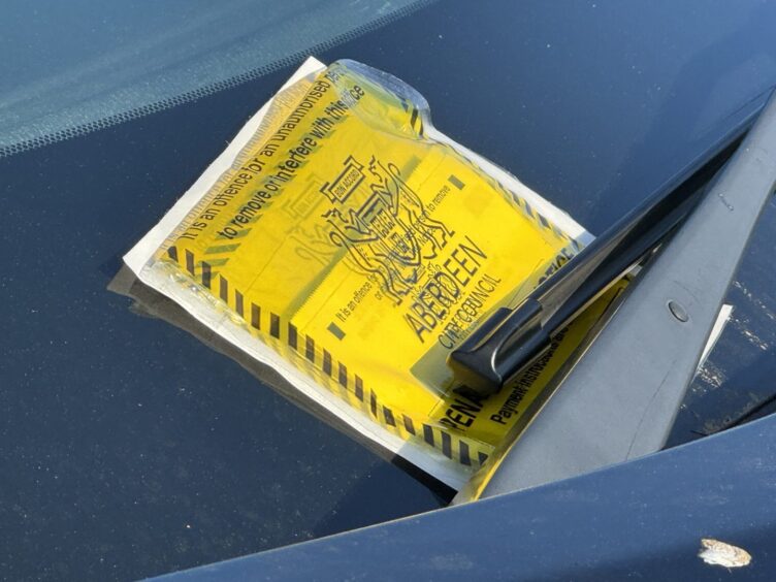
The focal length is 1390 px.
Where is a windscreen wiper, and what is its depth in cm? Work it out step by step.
Pixel: (584, 277)
Edges: (457, 388), (761, 109)
Size in pixels = sqrt((761 - 457)^2 + (388 - 109)^2) = 413 px
Real size ≈ 14.5 cm
Depth = focal length * real size / size in pixels = 1390 * 14.5 / 413 = 48.8 cm
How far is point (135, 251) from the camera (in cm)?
47.2
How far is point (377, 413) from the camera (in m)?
0.463
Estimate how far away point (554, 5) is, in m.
0.566
